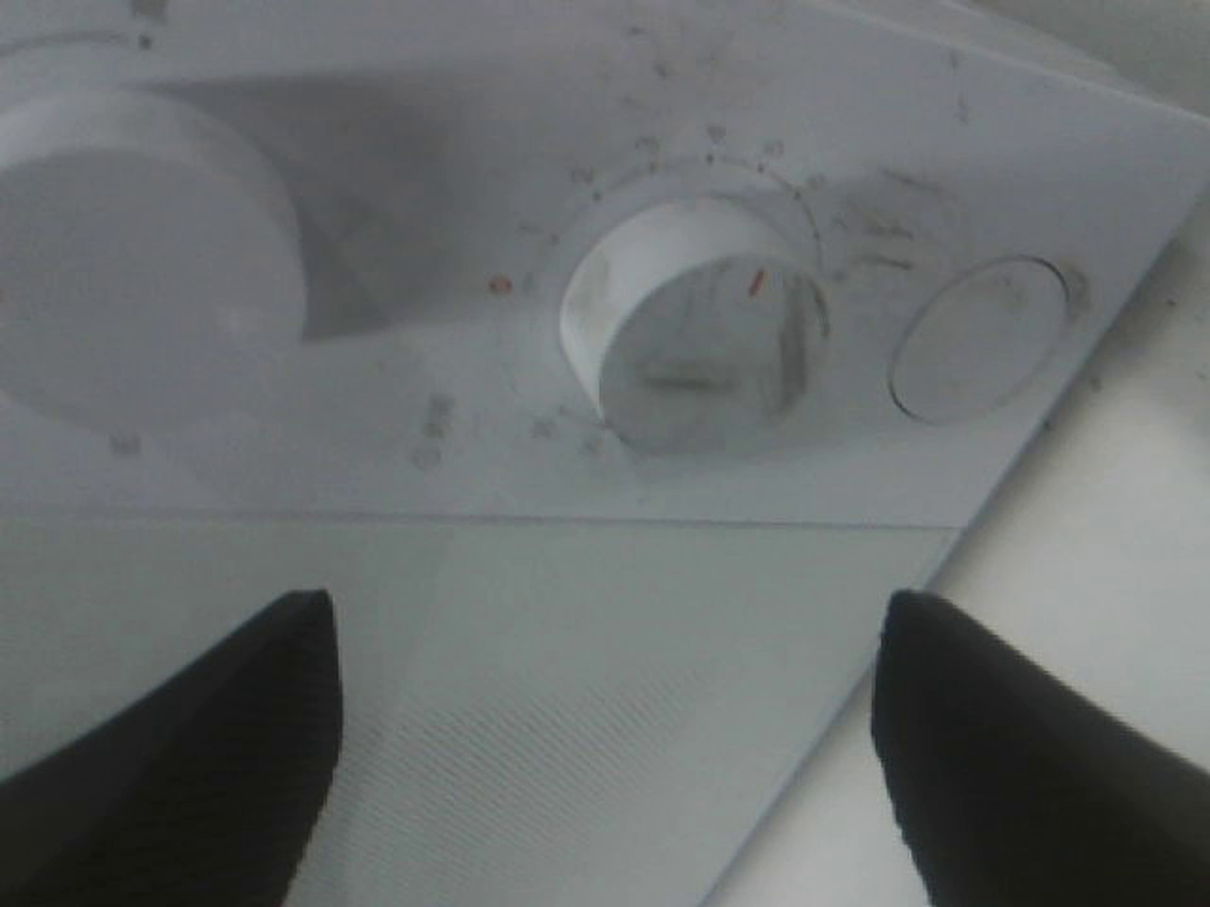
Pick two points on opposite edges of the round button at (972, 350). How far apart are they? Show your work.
Physical span ~ 3.5 cm
Edge pixels: (912, 415), (1049, 267)
Span in pixels = sqrt((1049 - 912)**2 + (415 - 267)**2) = 202 px
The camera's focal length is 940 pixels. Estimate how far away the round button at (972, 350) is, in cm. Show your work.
Distance from the camera = focal length * physical span / span in pixels = 940 * 3.5 / 202 = 16.3 cm
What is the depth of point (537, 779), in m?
0.22
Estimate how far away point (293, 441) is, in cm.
13.8
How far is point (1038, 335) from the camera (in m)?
0.17
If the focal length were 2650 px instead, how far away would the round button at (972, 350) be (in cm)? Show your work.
Distance from the camera = focal length * physical span / span in pixels = 2650 * 3.5 / 202 = 45.9 cm
